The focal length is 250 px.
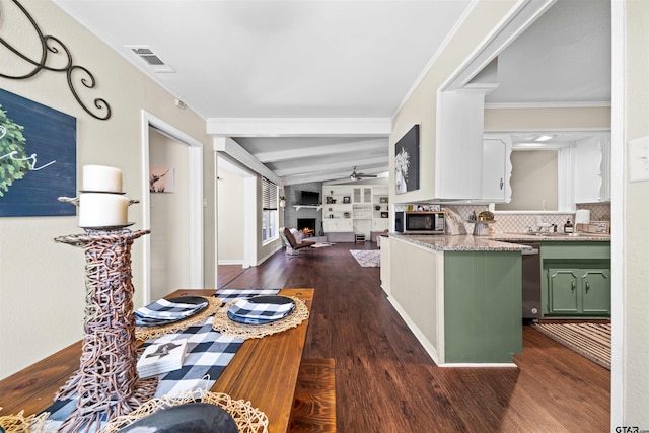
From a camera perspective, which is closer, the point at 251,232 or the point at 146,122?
the point at 146,122

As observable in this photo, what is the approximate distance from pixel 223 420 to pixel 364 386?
5.30 feet

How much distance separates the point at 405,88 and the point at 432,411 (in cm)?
268

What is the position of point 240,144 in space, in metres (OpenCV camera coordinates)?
(-1.49, -1.28, 4.52)

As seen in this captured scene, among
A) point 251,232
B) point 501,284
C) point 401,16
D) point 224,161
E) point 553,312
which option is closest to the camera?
point 401,16

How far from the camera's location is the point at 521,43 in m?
1.88

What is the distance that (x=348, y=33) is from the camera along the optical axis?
176 centimetres

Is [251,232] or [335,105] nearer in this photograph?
[335,105]

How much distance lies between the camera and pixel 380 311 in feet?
9.65

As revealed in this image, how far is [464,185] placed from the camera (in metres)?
2.09

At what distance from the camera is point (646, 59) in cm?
70

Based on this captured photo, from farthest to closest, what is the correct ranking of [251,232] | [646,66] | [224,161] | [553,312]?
[251,232]
[224,161]
[553,312]
[646,66]

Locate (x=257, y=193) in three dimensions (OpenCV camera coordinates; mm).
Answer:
(-1542, -533, 5785)

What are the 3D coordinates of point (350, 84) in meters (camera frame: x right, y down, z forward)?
(0.25, -1.28, 2.46)

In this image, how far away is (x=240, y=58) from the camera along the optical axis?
2064mm

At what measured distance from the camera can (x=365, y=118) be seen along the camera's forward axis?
11.0 ft

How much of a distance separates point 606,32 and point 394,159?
6.31 ft

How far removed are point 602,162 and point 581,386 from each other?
2644mm

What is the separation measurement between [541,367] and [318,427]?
2021mm

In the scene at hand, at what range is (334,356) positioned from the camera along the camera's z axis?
2039 mm

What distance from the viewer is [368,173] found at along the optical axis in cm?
856

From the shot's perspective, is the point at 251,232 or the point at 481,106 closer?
the point at 481,106

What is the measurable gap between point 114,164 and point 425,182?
98.1 inches
